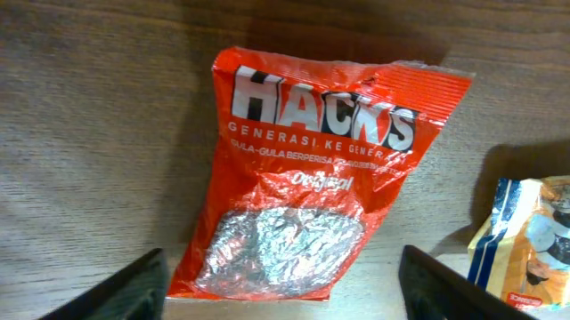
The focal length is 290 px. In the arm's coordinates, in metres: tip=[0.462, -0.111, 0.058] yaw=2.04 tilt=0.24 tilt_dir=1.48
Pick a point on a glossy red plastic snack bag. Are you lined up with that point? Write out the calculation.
Glossy red plastic snack bag: at (331, 124)
Spot straight below the gripper: (268, 197)
Gap right in the image: about 0.027 m
Gap up in the image: about 0.028 m
Image right, in the arm's axes = (cos(yaw), sin(yaw)) = (cos(2.04), sin(2.04)) = (-0.452, 0.892)
Image up, in the arm's axes = (-sin(yaw), cos(yaw)) = (-0.892, -0.452)
Move = gap right * image right + gap up * image up = 0.027 * (-0.452, 0.892) + 0.028 * (-0.892, -0.452) = (-0.037, 0.011) m
Target = tip + move = (0.462, -0.111) + (-0.037, 0.011) = (0.425, -0.100) m
Distance to move = sqrt((-0.037)^2 + 0.011^2) = 0.039 m
Lined up (within 0.02 m)? 0.039 >= 0.02, so no
